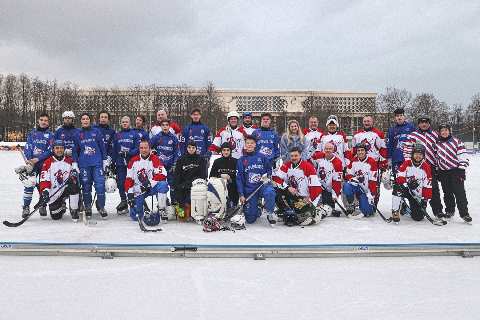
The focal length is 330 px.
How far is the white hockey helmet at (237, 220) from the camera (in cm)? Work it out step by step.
Opposite edges: (230, 220), (245, 220)
True span ≈ 23.9 cm
Apparent span = 245 - 230 = 15 px
Distance = focal length × true span / apparent span = 330 × 23.9 / 15 = 525.8 cm
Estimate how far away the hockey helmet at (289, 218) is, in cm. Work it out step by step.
Opposite edges: (290, 209), (290, 226)
True span ≈ 28.2 cm
Apparent span = 226 - 209 = 17 px
Distance = focal length × true span / apparent span = 330 × 28.2 / 17 = 547.4 cm
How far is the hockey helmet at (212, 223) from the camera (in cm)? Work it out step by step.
Opposite edges: (203, 224), (220, 224)
True span ≈ 25.1 cm
Apparent span = 220 - 203 = 17 px
Distance = focal length × true span / apparent span = 330 × 25.1 / 17 = 487.2 cm
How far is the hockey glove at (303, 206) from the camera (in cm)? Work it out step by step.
Opposite edges: (293, 205), (311, 205)
True span ≈ 29.8 cm
Apparent span = 311 - 293 = 18 px
Distance = focal length × true span / apparent span = 330 × 29.8 / 18 = 546.3 cm
